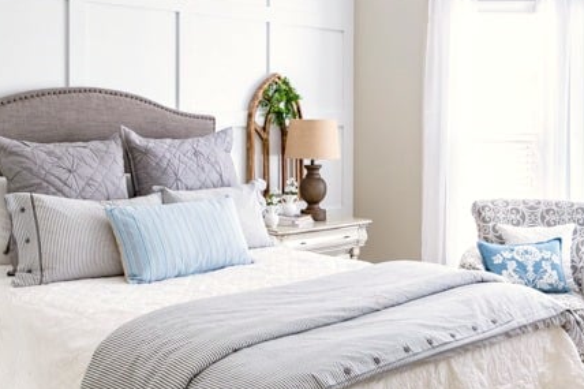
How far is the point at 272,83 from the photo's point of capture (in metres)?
4.89

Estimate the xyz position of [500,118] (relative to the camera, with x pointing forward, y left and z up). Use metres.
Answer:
(5.08, -1.38, 0.51)

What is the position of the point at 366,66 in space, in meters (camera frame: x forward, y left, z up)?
(5.42, -0.53, 0.93)

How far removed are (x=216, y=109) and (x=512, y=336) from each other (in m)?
2.48

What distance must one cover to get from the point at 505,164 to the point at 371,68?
1.13 m

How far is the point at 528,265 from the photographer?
4.03 metres

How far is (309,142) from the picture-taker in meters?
4.65

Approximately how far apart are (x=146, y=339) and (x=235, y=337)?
26 centimetres

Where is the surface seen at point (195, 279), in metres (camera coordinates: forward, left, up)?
(3.13, 0.40, -0.34)

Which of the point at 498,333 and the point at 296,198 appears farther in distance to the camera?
the point at 296,198

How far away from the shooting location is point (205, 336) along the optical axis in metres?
2.15

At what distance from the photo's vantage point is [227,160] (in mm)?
4100

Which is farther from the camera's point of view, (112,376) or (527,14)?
(527,14)

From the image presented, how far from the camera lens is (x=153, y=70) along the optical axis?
4.27 meters

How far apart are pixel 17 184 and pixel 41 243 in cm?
43

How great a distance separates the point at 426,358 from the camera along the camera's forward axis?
7.70ft

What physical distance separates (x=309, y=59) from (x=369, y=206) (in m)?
1.15

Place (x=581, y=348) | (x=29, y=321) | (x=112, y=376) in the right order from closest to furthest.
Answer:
(x=112, y=376), (x=29, y=321), (x=581, y=348)

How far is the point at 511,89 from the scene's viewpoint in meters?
5.06

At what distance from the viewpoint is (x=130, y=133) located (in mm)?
3905

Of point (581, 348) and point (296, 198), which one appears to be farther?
point (296, 198)

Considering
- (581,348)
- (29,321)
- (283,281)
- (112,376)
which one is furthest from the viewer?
(581,348)

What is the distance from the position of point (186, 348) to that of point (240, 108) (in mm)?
2856
